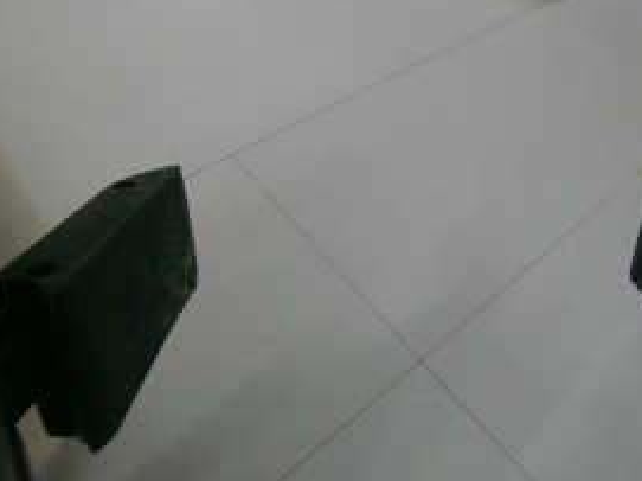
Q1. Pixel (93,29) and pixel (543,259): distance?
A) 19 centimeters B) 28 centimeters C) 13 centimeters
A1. A

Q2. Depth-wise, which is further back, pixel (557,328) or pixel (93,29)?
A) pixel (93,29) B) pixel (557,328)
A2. A

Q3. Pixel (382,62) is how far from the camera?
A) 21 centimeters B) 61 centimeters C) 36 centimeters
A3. A

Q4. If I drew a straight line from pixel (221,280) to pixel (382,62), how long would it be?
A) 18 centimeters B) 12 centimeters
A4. B

